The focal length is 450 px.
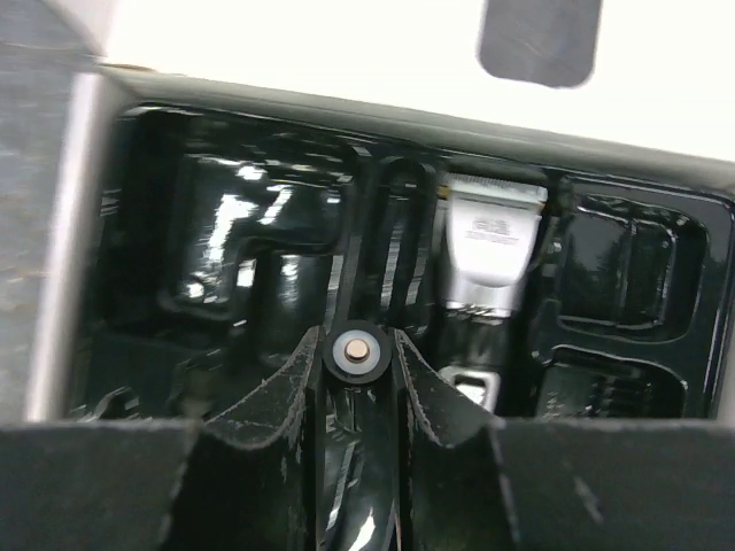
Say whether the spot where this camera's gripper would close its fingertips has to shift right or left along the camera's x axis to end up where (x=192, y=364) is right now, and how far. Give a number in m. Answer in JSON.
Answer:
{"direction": "left", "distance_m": 0.068}

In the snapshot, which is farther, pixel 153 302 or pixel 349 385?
pixel 153 302

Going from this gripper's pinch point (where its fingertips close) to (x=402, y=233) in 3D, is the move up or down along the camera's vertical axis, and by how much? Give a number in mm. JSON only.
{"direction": "up", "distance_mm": 38}

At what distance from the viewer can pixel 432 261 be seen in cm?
18.2

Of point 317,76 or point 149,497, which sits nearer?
point 149,497

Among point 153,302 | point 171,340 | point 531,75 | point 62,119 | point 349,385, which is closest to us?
point 349,385

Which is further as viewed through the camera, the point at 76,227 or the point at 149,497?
the point at 76,227

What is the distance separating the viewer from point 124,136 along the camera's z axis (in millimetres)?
181

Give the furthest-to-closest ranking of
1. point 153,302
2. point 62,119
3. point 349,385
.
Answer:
point 62,119 > point 153,302 > point 349,385

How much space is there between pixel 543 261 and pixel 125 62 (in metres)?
0.184

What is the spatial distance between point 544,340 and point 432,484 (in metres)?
0.129

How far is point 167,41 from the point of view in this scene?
0.173 meters

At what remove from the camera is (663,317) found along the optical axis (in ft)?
0.596

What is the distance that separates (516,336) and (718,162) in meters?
0.099

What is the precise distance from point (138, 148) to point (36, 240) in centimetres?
10.2

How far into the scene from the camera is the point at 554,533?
0.033 m

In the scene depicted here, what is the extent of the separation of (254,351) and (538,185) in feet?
0.474

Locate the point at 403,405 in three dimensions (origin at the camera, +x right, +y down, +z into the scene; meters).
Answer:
(0.009, 0.029, 0.102)

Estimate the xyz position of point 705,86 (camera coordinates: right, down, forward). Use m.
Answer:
(0.126, -0.071, 0.165)

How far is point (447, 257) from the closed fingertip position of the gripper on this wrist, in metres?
0.057

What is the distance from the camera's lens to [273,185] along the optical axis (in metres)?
0.221

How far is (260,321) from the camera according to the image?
216 mm

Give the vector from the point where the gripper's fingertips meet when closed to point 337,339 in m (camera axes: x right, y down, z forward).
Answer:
(-0.006, -0.004, -0.027)

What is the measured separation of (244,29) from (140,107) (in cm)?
5.2

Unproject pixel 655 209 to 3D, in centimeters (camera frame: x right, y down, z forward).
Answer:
(11.6, -2.7, 17.9)

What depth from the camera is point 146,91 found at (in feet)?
0.597

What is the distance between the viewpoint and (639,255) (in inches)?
7.30
